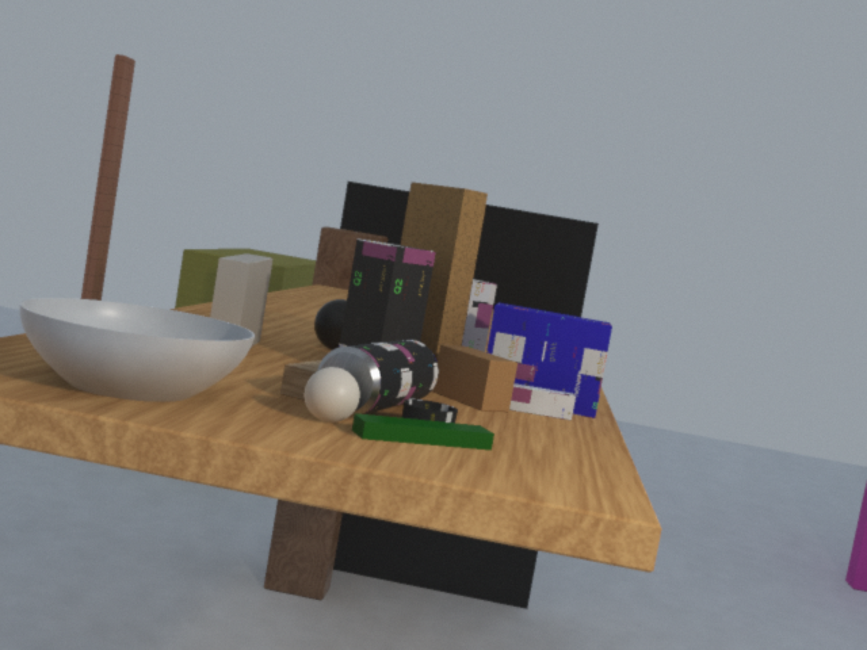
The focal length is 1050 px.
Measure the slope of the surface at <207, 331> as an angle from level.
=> 71 deg
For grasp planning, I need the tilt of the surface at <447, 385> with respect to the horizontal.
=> 90 deg
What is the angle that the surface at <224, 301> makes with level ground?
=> 90 deg
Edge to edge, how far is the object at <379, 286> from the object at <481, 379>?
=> 2.4 centimeters
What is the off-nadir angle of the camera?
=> 85 deg
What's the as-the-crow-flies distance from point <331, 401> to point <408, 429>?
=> 5.8 centimeters
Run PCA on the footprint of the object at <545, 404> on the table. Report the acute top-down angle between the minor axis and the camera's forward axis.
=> 0 deg
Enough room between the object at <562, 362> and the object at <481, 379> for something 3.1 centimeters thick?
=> No
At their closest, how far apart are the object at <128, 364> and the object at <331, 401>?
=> 4.8 centimeters
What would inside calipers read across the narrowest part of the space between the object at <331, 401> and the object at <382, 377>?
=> 0.6 centimeters
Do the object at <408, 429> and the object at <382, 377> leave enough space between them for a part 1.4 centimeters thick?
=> Yes
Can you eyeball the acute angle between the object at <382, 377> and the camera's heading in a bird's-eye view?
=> 20 deg
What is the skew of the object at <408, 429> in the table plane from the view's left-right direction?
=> 21 deg
